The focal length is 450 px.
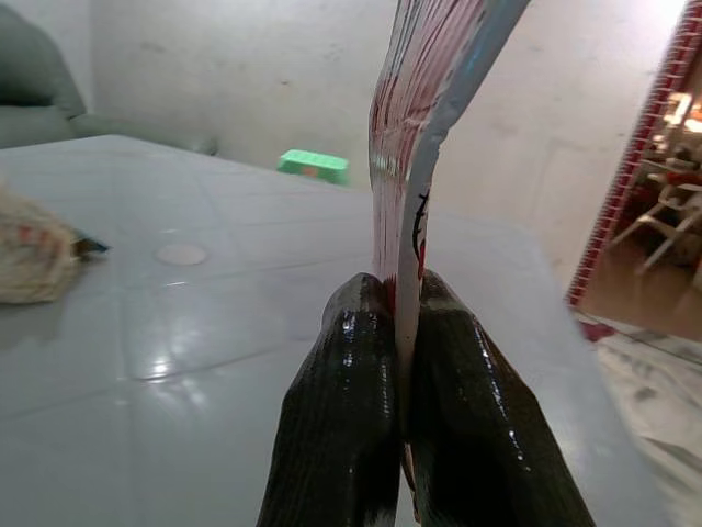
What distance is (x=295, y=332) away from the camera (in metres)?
0.322

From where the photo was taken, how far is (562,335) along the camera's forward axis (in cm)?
39.4

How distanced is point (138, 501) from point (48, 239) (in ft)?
0.620

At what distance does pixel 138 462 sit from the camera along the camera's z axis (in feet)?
0.657

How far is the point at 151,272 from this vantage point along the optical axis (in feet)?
1.200

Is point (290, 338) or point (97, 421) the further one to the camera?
point (290, 338)

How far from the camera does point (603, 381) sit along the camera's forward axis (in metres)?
0.337

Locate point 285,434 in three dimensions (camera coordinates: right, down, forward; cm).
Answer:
(-0.9, 2.4, 6.2)

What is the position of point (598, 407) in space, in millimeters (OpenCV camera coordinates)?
(170, 102, 305)

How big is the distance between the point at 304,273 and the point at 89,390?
214 mm

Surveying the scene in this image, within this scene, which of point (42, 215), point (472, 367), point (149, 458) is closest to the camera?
point (472, 367)

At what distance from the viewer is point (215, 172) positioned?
0.794 metres

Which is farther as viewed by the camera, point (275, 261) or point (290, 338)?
point (275, 261)

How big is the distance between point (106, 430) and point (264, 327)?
12.5 centimetres

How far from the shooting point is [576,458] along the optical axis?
10.09 inches

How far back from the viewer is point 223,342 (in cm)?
29.5

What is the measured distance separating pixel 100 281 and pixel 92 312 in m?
0.045

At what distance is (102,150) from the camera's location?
0.829 meters

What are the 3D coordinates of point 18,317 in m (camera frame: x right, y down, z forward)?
(-0.207, 0.036, 0.278)

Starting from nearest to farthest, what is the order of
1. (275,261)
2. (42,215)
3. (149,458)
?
(149,458) → (42,215) → (275,261)

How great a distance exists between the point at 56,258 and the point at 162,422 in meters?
0.144

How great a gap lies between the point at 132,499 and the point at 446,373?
0.179m

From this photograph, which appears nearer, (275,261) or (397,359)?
(397,359)
